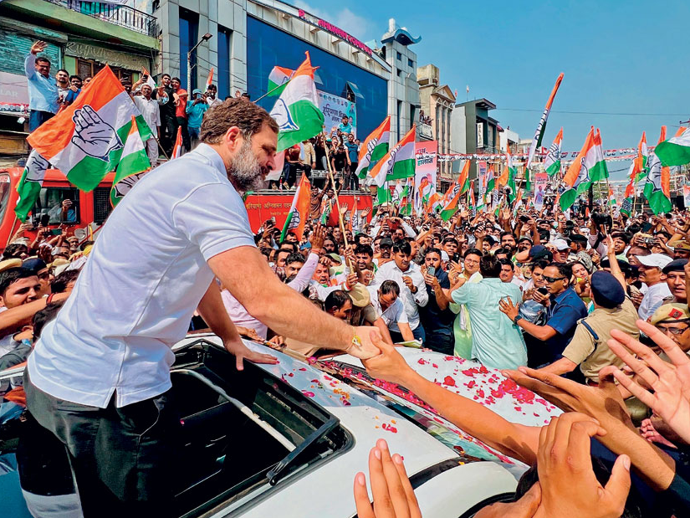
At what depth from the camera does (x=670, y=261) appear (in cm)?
520

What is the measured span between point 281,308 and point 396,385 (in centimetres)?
104

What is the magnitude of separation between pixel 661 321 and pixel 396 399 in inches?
128

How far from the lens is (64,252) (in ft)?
23.8

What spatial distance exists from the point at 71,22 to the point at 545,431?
19842mm

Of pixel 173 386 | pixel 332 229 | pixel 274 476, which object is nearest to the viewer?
pixel 274 476

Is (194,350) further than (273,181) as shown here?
No

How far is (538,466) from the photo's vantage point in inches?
45.3

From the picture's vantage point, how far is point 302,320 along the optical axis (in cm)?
149

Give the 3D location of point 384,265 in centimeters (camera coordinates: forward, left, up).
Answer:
(566, -50, -8)

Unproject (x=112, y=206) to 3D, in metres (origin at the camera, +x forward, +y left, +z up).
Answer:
(8.88, 4.65, 1.05)

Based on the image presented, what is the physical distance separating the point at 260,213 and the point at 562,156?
14.3m

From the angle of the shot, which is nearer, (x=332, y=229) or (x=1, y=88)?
(x=332, y=229)

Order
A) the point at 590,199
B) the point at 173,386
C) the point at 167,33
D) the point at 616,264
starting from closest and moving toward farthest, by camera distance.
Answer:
1. the point at 173,386
2. the point at 616,264
3. the point at 167,33
4. the point at 590,199

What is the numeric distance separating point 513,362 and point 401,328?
120 centimetres

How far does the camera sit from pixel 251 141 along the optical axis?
1.77m

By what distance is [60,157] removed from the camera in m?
5.80

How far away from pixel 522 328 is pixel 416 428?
3.22m

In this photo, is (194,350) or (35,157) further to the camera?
(35,157)

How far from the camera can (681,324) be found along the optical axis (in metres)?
3.82

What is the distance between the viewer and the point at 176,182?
59.6 inches

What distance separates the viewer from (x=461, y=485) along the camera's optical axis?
4.54 ft

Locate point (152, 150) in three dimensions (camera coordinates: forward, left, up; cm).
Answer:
(992, 430, 243)
